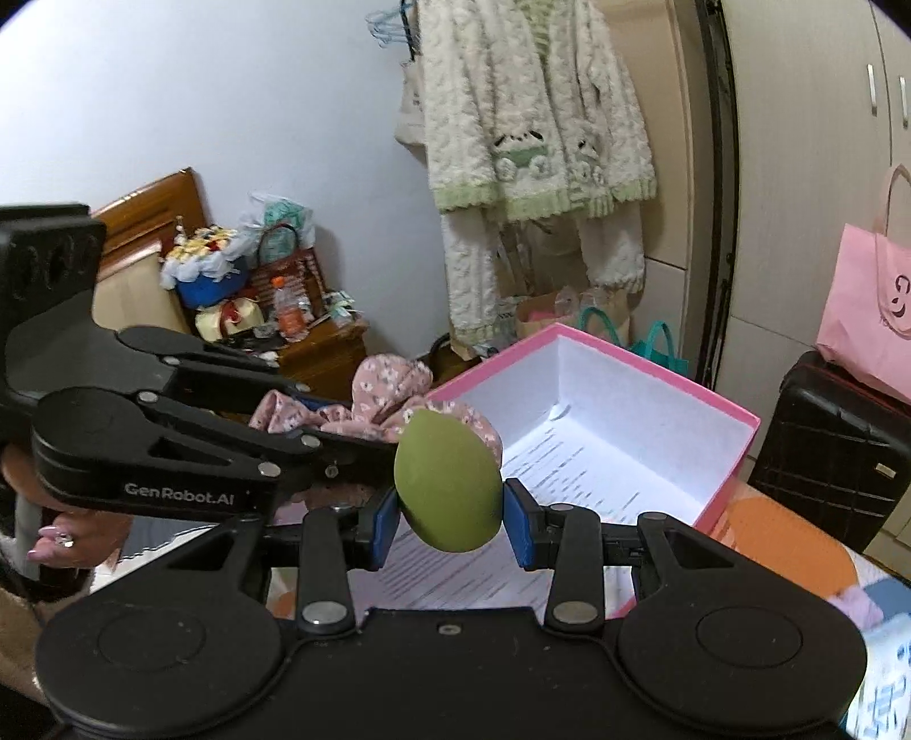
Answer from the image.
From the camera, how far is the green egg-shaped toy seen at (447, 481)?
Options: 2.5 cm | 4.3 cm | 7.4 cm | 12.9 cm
12.9 cm
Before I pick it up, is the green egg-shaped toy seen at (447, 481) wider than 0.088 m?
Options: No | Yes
No
